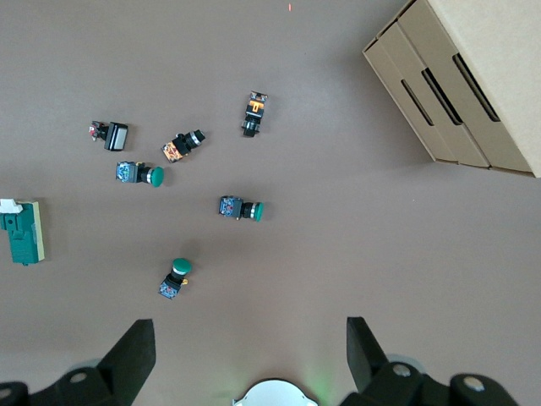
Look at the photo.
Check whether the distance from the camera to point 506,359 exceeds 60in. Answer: No
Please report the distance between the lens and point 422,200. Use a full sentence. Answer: The camera is separated from point 422,200 by 624mm.
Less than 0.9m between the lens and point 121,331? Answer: Yes
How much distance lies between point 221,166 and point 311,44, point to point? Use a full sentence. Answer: Point 311,44 lies at a distance from point 221,166 of about 270mm.
